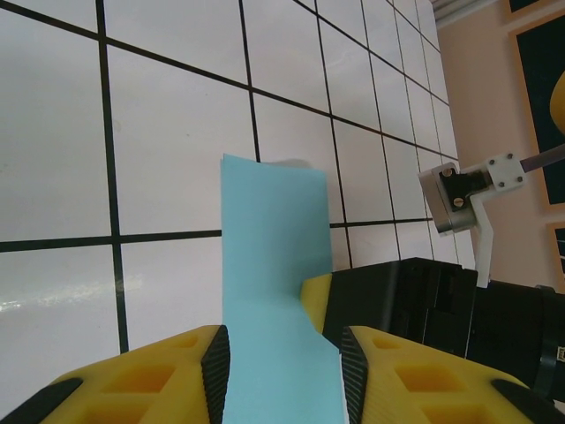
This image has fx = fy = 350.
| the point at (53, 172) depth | 14.7cm |
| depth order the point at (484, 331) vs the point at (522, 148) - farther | The point at (522, 148) |
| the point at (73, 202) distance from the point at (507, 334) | 22.1cm |
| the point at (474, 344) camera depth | 18.4cm |
